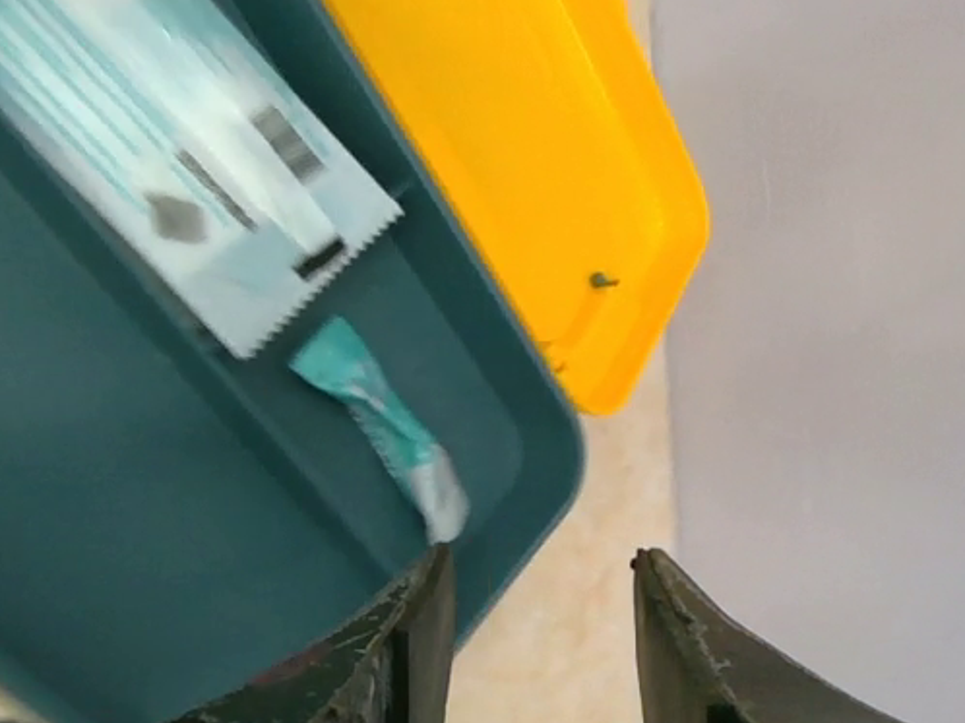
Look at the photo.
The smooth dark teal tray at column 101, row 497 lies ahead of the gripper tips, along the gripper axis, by 38 mm.
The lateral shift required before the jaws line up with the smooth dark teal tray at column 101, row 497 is 105 mm left.
